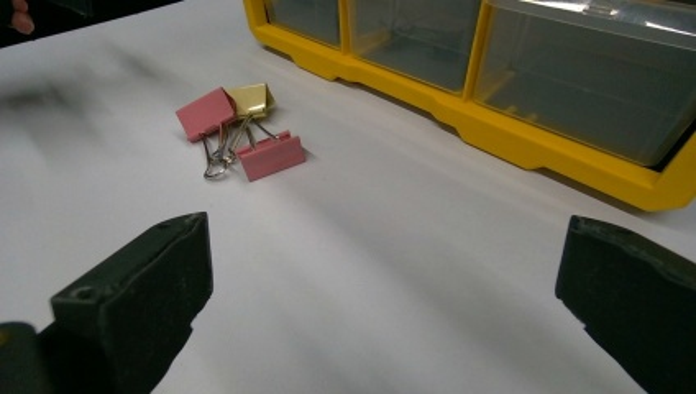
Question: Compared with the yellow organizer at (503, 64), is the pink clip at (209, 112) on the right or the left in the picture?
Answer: left

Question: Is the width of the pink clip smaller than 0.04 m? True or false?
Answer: true

